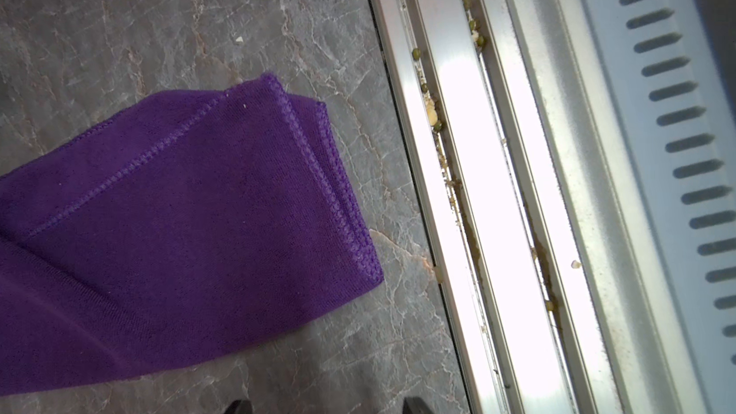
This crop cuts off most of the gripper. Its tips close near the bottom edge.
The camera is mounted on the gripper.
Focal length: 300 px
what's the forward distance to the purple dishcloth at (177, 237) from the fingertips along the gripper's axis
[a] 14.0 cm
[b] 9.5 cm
[b] 9.5 cm

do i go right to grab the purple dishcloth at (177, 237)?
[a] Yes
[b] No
[b] No

